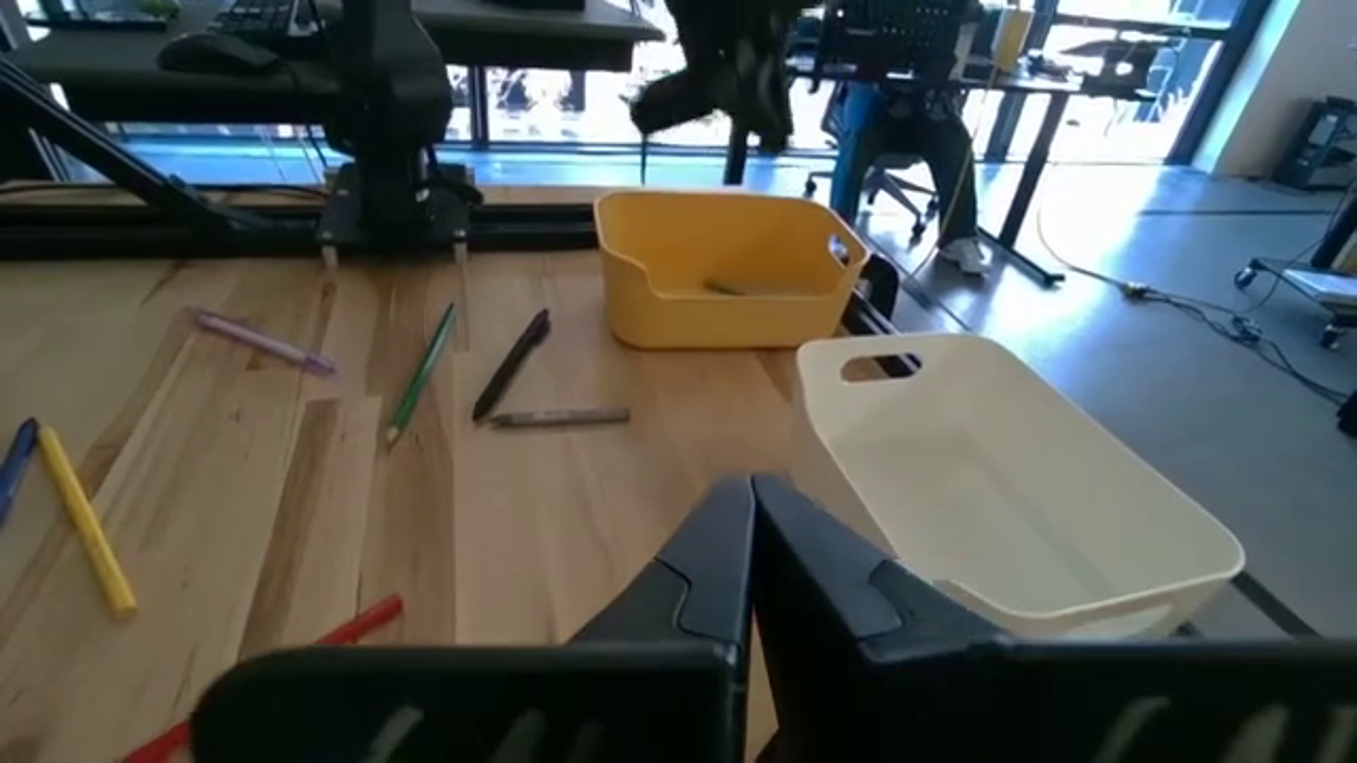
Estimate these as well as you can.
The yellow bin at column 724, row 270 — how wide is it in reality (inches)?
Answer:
around 7.8 in
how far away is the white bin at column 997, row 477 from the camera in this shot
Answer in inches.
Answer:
around 16.4 in
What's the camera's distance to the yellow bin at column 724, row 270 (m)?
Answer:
around 0.620 m
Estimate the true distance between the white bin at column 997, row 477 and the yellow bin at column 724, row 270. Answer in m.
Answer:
around 0.302 m
